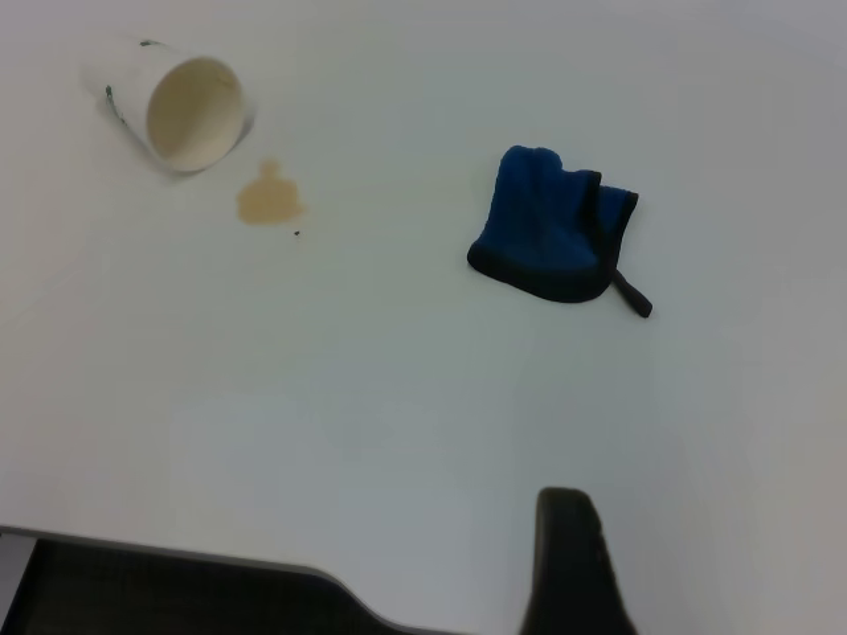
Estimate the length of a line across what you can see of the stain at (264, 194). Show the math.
True size: about 4.5 cm
Endpoints: (239, 203), (294, 184)
Size in the image = sqrt((294 - 239)^2 + (203 - 184)^2) = 58 px
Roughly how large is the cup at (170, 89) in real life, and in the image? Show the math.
True size: about 12.9 cm
Endpoints: (119, 37), (228, 150)
Size in the image = sqrt((228 - 119)^2 + (150 - 37)^2) = 157 px
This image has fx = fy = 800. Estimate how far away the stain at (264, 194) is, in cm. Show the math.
Distance = focal length * true size / size in the image = 800 * 4.5 / 58 = 62.1 cm
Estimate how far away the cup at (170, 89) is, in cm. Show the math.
Distance = focal length * true size / size in the image = 800 * 12.9 / 157 = 65.7 cm
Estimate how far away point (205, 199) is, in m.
0.62
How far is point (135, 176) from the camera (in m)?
0.64
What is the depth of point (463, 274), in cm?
57.7
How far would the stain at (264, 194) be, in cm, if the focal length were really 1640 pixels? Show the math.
Distance = focal length * true size / size in the image = 1640 * 4.5 / 58 = 127.2 cm
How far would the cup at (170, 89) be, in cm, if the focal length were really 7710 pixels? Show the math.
Distance = focal length * true size / size in the image = 7710 * 12.9 / 157 = 633.5 cm
